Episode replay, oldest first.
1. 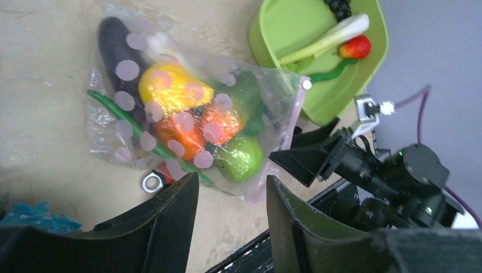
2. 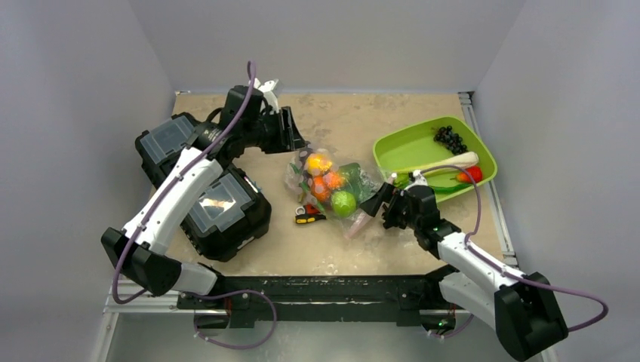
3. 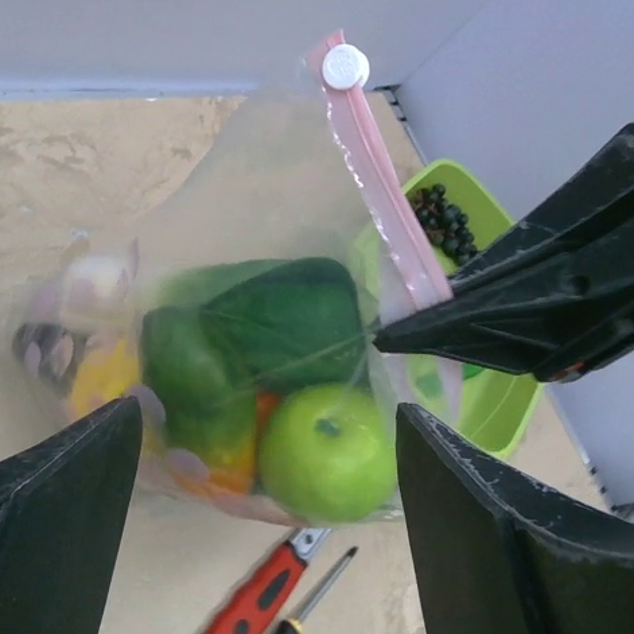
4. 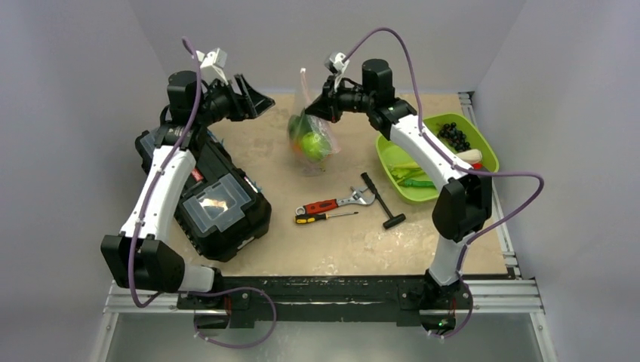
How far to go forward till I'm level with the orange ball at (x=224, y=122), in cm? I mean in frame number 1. approx. 15.8 cm
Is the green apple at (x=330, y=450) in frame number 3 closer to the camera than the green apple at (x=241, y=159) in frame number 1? yes
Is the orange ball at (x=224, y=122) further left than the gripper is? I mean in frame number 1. yes
